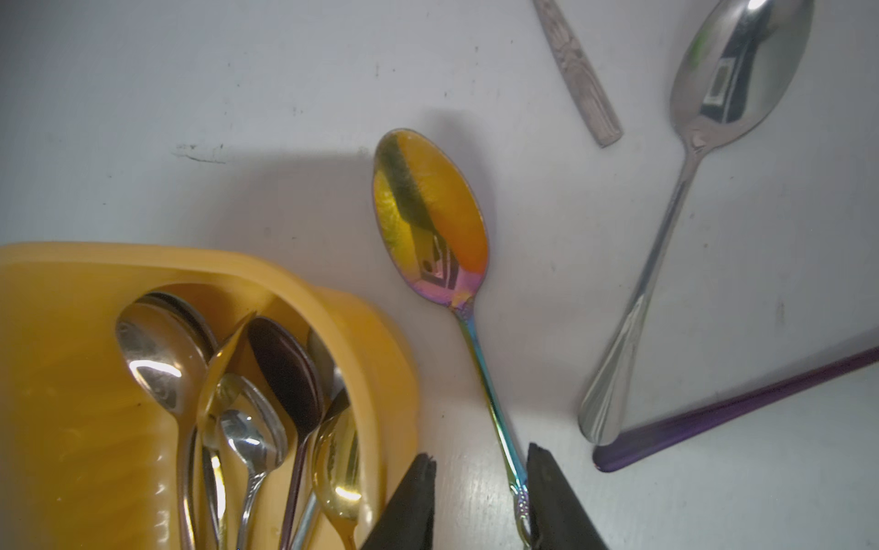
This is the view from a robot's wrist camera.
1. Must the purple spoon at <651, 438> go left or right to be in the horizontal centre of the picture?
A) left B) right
A)
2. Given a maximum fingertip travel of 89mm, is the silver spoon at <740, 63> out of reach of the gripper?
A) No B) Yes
B)
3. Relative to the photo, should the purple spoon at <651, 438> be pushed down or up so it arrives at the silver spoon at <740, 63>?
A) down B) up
B)
